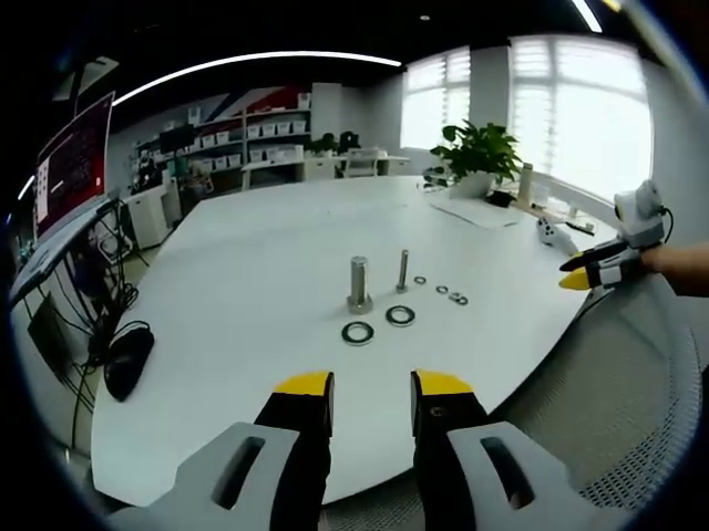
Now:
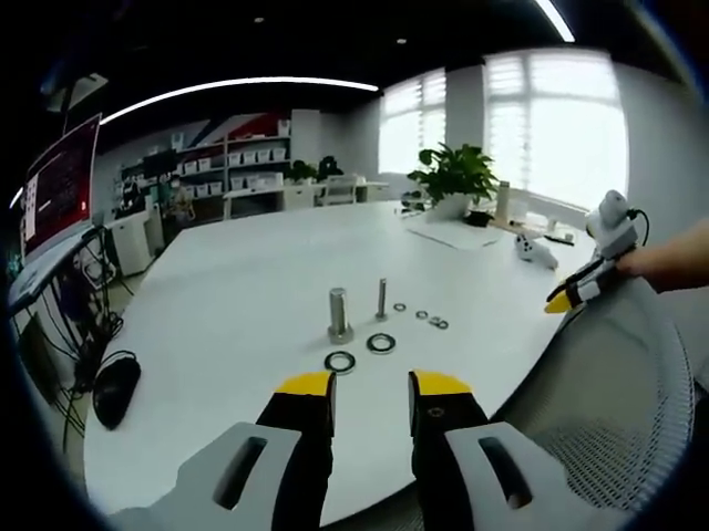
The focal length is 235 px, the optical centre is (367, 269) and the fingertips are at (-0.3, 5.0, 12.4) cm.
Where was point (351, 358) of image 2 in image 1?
[370, 329]
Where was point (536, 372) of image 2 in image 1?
[554, 354]
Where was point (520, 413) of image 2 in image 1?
[534, 395]
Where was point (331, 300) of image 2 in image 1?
[352, 268]
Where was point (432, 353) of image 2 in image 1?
[450, 330]
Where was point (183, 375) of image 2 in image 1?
[196, 346]
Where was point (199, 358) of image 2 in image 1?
[214, 329]
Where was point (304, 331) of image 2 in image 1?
[321, 301]
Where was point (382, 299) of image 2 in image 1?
[404, 270]
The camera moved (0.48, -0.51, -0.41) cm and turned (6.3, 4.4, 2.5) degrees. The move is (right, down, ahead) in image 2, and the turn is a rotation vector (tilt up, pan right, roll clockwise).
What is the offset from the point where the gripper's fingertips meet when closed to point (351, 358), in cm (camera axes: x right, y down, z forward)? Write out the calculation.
In image 1: (370, 329)
Lens distortion: small
Without the rotation = (370, 329) rotated by (-6.3, -4.4, -2.5) degrees = (355, 358)
Shift in x = 355 - 351 = 4 px, too small to triangulate
Depth by eye: about 25.3 cm
Right of the camera: about -1.8 cm
Down from the camera: about 10.1 cm
From the fingertips = (right, down, depth) - fingertips = (-1.8, 10.1, 25.3) - (-0.3, 5.0, 12.4) = (-1.5, 5.1, 12.9) cm
Between the fingers? no
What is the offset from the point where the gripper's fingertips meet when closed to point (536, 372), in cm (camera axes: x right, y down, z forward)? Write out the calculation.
In image 1: (554, 354)
Lens distortion: too large to triangulate
Depth by eye: about 21.4 cm
Right of the camera: about 21.0 cm
Down from the camera: about 12.8 cm
From the fingertips = (right, down, depth) - fingertips = (21.0, 12.8, 21.4) - (-0.3, 5.0, 12.4) = (21.3, 7.8, 9.0) cm
Between the fingers? no
